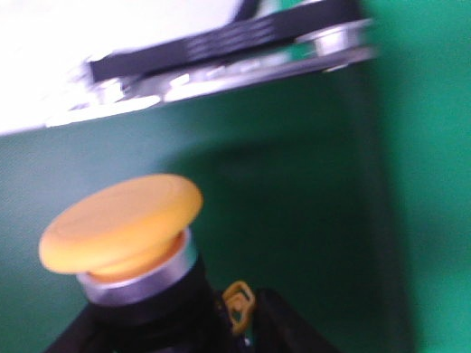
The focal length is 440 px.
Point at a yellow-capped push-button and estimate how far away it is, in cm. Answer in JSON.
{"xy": [124, 230], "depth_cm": 9.7}
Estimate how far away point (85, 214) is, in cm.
11.1
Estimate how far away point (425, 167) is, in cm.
21.0
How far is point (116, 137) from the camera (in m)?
0.181
